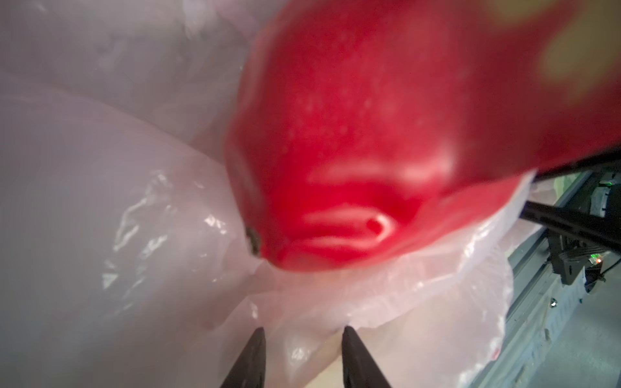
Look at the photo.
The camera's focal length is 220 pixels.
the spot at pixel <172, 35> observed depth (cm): 8.2
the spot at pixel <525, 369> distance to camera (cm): 21.9
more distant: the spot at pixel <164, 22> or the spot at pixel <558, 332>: spot at pixel <558, 332>
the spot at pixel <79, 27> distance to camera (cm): 7.2
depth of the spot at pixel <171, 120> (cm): 8.6
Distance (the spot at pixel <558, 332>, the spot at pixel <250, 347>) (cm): 35.5
